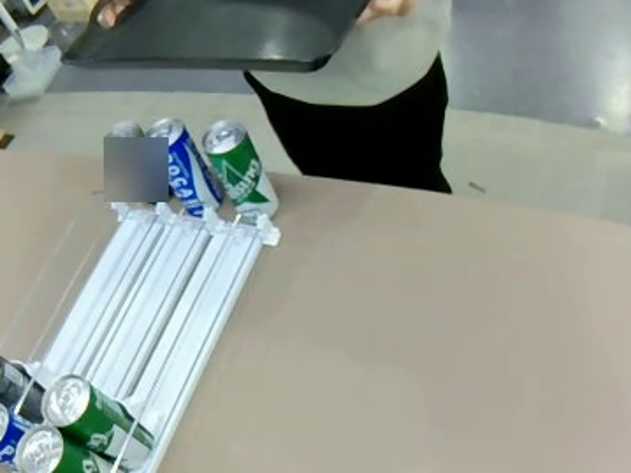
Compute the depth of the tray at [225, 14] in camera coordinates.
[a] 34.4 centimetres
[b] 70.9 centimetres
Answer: b
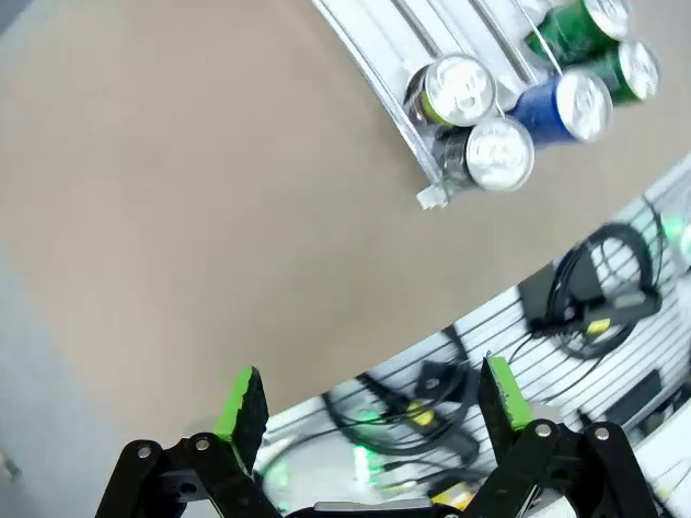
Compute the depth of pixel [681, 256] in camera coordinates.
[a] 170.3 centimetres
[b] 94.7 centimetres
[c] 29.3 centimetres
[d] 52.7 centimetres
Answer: d
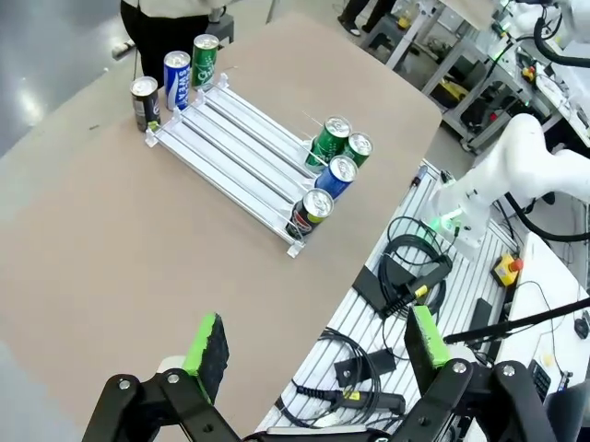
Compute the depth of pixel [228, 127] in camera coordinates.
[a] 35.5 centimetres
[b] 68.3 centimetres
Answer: b
